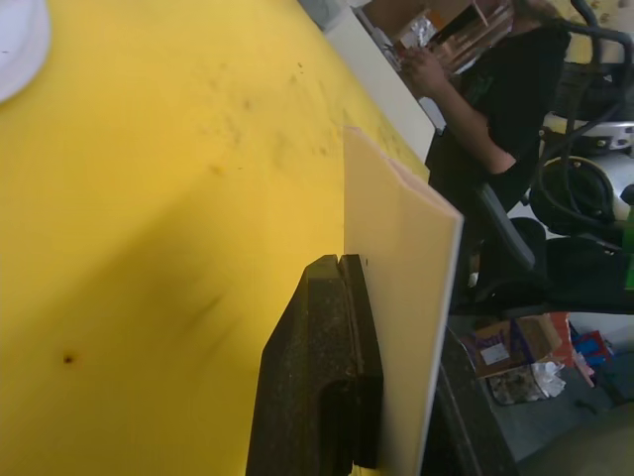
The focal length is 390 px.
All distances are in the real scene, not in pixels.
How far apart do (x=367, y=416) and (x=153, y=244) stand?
0.096 metres

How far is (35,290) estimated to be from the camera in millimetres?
99

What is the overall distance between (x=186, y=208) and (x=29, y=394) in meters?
0.077

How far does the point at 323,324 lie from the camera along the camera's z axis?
66mm

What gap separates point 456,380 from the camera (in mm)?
60

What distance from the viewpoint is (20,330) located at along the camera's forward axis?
9.3 centimetres

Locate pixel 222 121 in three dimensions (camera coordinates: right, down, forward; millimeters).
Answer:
(-46, -57, 189)

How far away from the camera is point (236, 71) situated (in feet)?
0.712

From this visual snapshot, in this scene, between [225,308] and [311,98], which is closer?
[225,308]

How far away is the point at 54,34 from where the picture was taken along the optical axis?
5.43 inches

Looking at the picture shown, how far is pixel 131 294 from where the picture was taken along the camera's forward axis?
4.58 inches

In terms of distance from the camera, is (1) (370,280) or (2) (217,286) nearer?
(1) (370,280)

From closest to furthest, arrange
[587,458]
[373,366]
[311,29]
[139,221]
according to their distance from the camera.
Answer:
[373,366]
[139,221]
[587,458]
[311,29]

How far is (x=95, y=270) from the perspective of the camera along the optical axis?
4.41 inches

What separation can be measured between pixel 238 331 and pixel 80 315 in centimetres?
5.2

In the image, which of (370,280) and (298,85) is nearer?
(370,280)

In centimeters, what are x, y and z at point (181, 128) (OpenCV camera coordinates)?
(-5.7, -4.7, 16.6)

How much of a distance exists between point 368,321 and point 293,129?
0.625 feet

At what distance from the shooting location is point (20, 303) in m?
0.095

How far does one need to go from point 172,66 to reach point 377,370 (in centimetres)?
17.3

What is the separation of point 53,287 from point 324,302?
0.255ft

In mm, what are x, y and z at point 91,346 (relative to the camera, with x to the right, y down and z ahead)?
(-60, 29, 103)

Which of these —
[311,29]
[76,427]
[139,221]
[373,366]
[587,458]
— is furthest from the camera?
[311,29]
